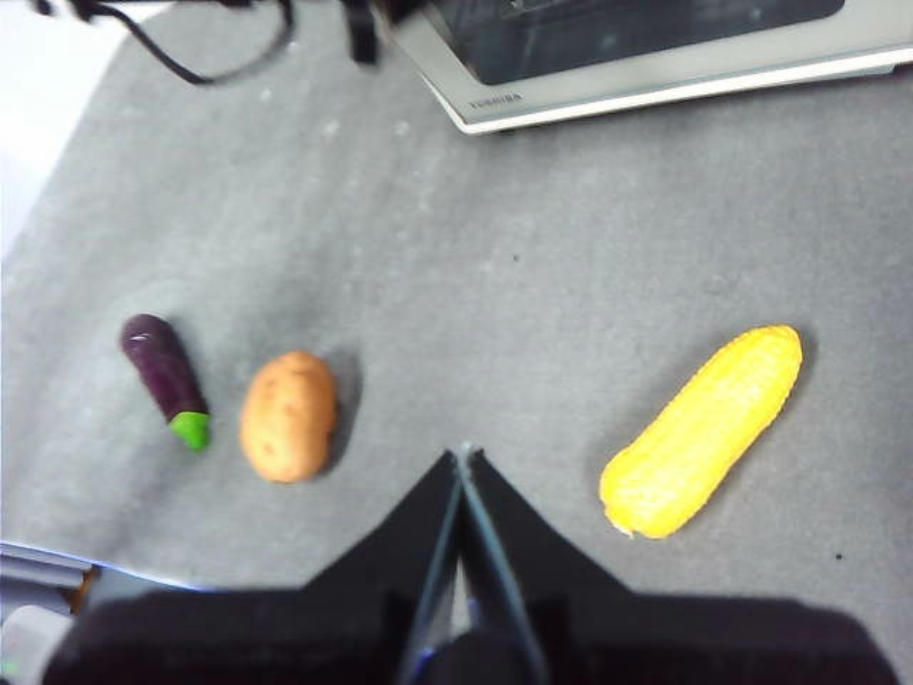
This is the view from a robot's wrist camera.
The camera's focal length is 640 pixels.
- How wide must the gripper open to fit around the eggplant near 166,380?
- 4.1 centimetres.
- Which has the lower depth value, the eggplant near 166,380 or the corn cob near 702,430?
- The corn cob.
